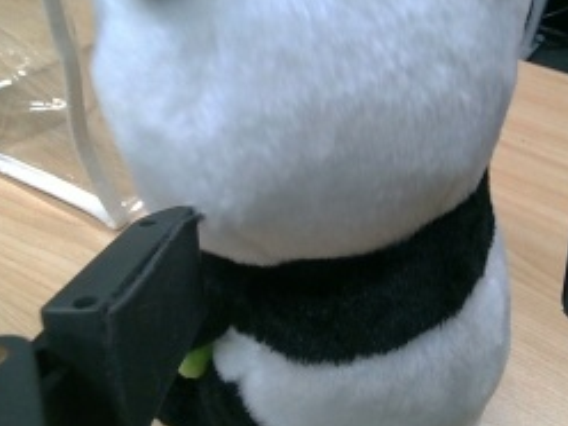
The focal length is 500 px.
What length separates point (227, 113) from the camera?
89 mm

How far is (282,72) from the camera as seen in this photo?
3.31 inches

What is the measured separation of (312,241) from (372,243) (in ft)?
0.048

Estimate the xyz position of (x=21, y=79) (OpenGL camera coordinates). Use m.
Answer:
(-0.203, 0.105, -0.410)

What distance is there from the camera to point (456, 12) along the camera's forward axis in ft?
0.283

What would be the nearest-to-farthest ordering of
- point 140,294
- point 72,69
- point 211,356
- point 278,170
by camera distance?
point 140,294, point 278,170, point 211,356, point 72,69

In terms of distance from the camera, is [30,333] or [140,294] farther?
[30,333]

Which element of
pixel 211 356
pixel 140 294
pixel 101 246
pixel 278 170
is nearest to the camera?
pixel 140 294

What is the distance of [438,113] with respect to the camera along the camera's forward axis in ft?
0.300

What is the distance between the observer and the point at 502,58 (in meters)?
0.097

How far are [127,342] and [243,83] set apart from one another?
4.5 cm

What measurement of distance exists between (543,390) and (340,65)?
20.4 cm

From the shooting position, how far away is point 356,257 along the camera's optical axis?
118 mm

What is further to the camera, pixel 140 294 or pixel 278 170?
pixel 278 170

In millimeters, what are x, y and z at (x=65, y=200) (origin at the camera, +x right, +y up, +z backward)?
(-127, 8, -310)

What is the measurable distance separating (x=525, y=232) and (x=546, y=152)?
93 millimetres

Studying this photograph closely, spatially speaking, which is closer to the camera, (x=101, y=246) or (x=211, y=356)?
(x=211, y=356)

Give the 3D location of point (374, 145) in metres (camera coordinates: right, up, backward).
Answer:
(0.017, 0.012, -0.090)

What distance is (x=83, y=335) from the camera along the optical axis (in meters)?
0.064

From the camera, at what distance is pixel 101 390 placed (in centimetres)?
6.6

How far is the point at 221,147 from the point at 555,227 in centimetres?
26.6

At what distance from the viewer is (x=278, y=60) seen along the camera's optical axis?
0.084 metres
